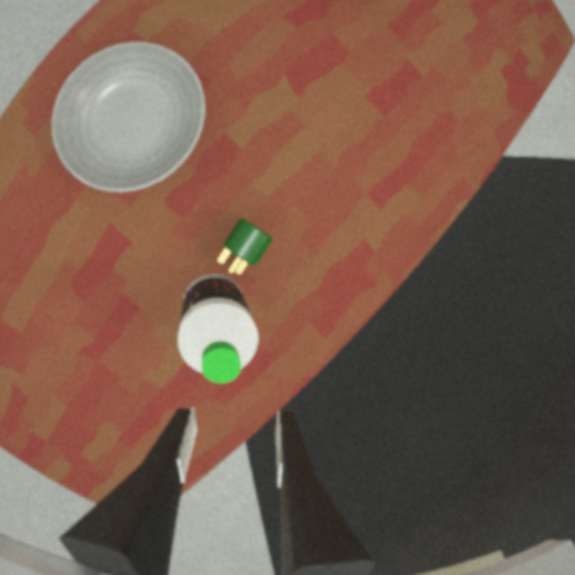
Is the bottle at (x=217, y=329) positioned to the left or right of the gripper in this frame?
I'm going with left.
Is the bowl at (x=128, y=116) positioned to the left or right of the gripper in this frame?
I'm going with left.
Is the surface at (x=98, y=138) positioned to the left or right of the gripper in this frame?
I'm going with left.
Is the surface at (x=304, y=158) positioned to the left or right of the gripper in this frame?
I'm going with right.
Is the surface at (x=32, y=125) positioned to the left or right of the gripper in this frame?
I'm going with left.
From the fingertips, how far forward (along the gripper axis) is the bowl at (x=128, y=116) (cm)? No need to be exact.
It's 24 cm.
